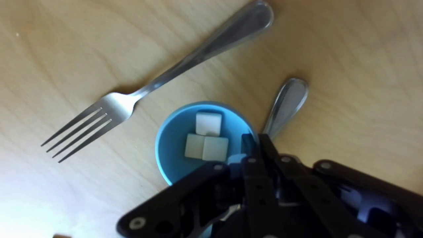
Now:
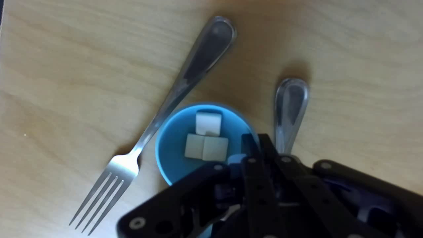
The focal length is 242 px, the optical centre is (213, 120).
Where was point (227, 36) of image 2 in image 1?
[266, 20]
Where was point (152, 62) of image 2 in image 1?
[187, 16]
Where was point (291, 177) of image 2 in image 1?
on the gripper
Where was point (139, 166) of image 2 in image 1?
[133, 110]
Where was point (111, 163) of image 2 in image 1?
[105, 98]
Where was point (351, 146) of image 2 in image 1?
[317, 150]
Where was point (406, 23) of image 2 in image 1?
[390, 69]
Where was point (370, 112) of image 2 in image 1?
[341, 128]
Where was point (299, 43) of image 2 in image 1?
[315, 52]
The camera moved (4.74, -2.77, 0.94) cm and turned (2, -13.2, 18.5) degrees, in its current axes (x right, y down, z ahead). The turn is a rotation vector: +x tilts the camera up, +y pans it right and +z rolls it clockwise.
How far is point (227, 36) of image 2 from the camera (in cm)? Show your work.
Match in image 1: (266, 20)
Lens distortion: small
Without the rotation = (266, 20) rotated by (-2, 13.2, -18.5) degrees = (290, 2)
Parallax in x = 290 - 227 = 63 px
Pixels from centre = 290 - 213 = 77 px
Depth = (focal length * move right - pixels from centre * move ahead) / parallax = (242 * 4.74 - 77 * 0.94) / 63 = (1147.08 - 72.38) / 63 = 1074.7 / 63 = 17.1 cm
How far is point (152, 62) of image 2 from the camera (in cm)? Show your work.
Match in image 1: (187, 16)
Lens distortion: small
Without the rotation = (187, 16) rotated by (-2, 13.2, -18.5) degrees = (212, 31)
Parallax in x = 212 - 152 = 60 px
Pixels from centre = 212 - 213 = -1 px
Depth = (focal length * move right - pixels from centre * move ahead) / parallax = (242 * 4.74 - (-1) * 0.94) / 60 = (1147.08 - (-0.94)) / 60 = 1148.02 / 60 = 19.1 cm
